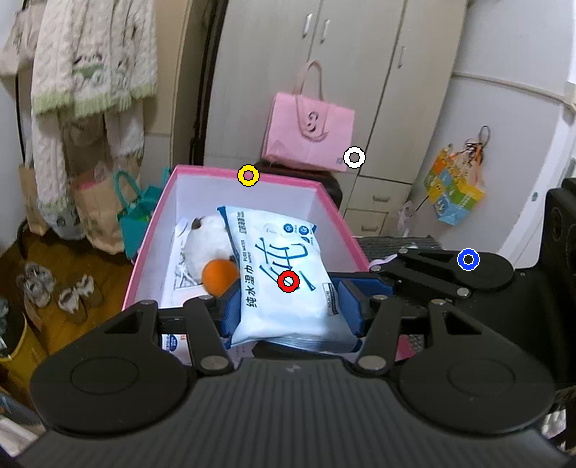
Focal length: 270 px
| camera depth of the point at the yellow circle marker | 35 centimetres |
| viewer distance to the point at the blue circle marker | 14 centimetres |
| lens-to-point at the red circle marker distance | 16 centimetres |
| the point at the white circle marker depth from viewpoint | 116 centimetres |
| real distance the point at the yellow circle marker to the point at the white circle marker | 91 centimetres |
